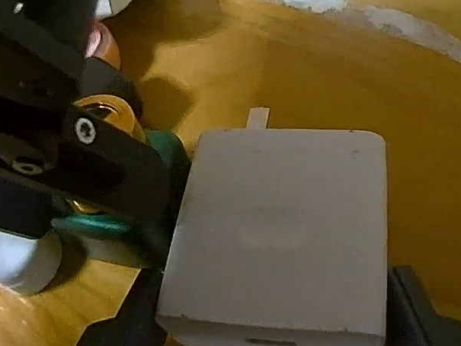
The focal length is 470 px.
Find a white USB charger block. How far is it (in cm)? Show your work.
Position in the image: (276, 262)
Edge pixels: (172, 240), (386, 248)
Size in pixels = √((386 − 172)² + (248 − 240)²) = 214 px
True size ≈ 5.1 cm
Depth = focal length × true size ÷ size in pixels = 470 × 5.1 ÷ 214 = 11.2 cm
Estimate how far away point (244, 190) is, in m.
0.12
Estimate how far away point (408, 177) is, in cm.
15.7
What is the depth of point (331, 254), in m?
0.10
